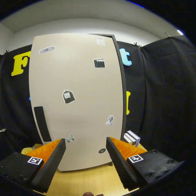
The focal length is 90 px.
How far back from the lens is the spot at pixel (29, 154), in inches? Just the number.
2.3

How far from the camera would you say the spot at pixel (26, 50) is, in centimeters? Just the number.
62.2

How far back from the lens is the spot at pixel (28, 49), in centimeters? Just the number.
62.7

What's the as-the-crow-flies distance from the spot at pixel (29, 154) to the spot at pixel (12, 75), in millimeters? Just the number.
1054

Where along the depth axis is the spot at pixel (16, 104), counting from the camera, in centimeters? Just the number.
60.7

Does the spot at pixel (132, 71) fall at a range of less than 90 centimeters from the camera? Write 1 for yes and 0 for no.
1

